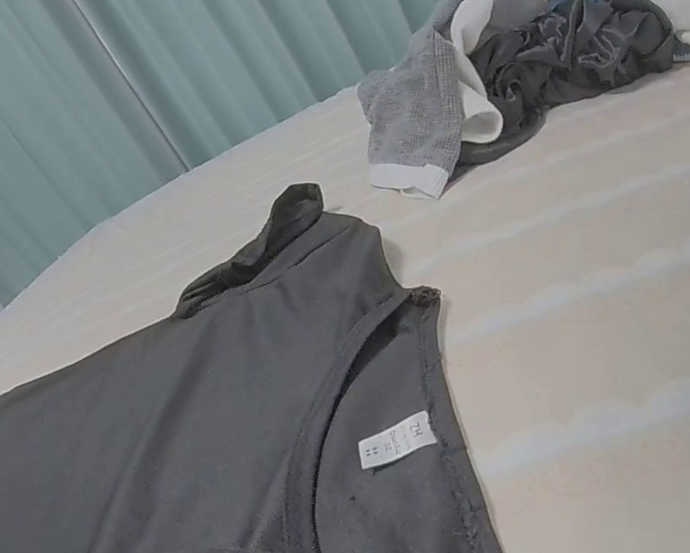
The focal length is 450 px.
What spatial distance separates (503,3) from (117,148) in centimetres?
175.8

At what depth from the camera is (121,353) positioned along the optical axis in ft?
1.238

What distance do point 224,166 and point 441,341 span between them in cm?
92.6

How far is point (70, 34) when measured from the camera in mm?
1484

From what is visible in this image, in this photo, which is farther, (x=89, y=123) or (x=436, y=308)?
(x=89, y=123)

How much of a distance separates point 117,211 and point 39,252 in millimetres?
606

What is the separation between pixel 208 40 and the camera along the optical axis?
4.964ft

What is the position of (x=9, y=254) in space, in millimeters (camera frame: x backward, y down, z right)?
(-2072, -176, -1817)

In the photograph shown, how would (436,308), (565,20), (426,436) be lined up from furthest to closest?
1. (565,20)
2. (436,308)
3. (426,436)

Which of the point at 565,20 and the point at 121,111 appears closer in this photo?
the point at 565,20

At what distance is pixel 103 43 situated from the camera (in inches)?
59.32

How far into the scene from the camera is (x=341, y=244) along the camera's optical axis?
339mm

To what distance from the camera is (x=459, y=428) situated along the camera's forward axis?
17.0 centimetres

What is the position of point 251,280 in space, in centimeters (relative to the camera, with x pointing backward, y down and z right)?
(-37.6, 0.3, -7.8)

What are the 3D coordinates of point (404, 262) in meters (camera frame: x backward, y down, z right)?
(-0.303, -0.009, 0.039)

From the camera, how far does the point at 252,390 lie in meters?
0.250

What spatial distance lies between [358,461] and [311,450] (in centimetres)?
2.2

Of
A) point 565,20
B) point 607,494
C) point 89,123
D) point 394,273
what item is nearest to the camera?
point 607,494

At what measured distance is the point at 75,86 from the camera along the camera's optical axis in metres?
1.594

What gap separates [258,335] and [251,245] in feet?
0.400

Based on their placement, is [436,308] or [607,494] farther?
[436,308]

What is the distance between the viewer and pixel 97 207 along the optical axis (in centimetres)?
189.6

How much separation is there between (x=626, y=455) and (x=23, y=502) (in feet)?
1.125
